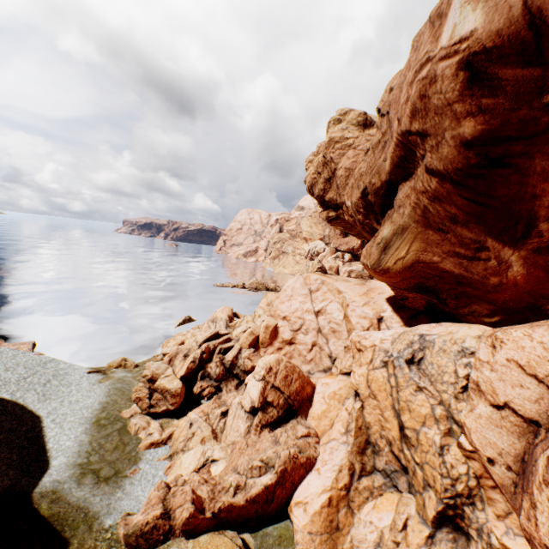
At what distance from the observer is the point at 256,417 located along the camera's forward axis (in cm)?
1498

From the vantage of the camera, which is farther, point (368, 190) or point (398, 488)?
point (368, 190)

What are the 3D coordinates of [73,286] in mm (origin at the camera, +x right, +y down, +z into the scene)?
(-36572, 2105, 49906)

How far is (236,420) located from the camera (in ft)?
51.3

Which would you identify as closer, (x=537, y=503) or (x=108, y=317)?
(x=537, y=503)

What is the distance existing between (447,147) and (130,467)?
2018 cm

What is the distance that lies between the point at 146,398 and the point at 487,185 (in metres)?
20.9

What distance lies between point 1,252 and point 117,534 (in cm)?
9280

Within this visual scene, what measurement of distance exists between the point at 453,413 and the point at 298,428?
24.8 feet

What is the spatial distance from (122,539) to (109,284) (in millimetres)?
52281

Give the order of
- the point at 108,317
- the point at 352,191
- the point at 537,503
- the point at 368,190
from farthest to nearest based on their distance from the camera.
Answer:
the point at 108,317
the point at 352,191
the point at 368,190
the point at 537,503

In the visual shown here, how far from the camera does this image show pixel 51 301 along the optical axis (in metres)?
40.4

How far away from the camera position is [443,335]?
38.8 ft

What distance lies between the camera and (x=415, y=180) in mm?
11336

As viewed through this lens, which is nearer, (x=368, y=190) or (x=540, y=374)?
(x=540, y=374)

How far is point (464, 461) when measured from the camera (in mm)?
10102

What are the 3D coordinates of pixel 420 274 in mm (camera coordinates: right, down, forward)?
(6589, 19, 12367)

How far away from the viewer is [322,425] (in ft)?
50.8

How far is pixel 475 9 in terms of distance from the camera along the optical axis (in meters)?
7.47

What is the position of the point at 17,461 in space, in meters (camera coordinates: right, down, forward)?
(-12.07, 8.77, 12.90)

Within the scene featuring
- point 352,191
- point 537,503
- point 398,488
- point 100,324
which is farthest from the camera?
point 100,324

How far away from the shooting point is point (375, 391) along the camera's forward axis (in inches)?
530

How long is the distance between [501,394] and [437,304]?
5.74 metres
